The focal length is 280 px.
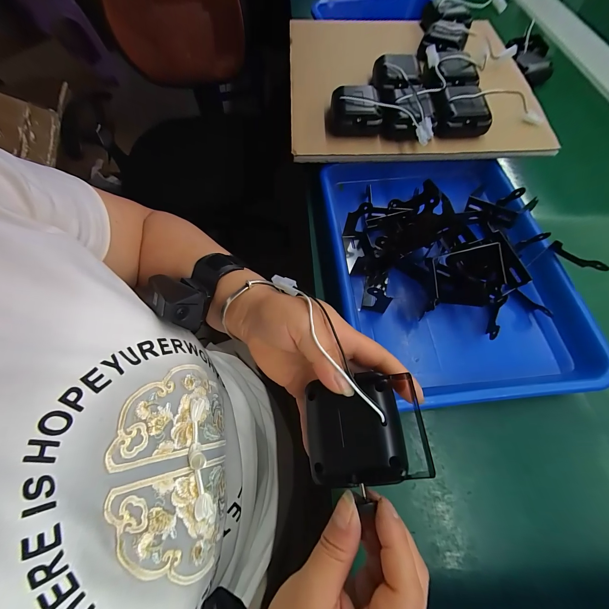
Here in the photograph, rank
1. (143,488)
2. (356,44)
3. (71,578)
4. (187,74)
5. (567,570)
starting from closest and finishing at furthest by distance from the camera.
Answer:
(71,578) → (143,488) → (567,570) → (356,44) → (187,74)

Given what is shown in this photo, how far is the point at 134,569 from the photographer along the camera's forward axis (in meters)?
0.148

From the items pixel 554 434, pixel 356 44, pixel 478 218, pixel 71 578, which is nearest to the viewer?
pixel 71 578

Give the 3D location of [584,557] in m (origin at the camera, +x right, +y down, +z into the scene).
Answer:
(0.227, 0.205, 0.228)

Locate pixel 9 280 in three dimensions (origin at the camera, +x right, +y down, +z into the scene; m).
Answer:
(-0.156, -0.013, 0.148)

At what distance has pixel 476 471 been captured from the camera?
252 millimetres

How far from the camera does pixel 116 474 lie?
16.4 cm

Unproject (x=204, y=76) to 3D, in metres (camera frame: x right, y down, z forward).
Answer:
(-0.375, -0.856, 1.051)

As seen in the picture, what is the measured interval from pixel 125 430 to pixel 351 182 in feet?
1.273

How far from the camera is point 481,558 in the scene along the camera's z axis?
0.223m

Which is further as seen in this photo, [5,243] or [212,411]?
[212,411]

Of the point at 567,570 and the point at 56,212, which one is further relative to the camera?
the point at 567,570

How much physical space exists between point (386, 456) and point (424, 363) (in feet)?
0.461

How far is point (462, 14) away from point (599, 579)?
2.394ft

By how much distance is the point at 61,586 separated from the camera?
0.133 m

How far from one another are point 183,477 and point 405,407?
0.184m

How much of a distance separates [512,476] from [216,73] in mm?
1380

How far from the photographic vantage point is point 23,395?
0.138m

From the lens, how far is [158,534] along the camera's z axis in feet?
0.538

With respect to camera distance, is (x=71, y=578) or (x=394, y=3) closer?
(x=71, y=578)

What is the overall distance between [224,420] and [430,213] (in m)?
0.326

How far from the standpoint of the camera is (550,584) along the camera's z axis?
21.6cm

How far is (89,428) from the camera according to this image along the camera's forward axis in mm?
160
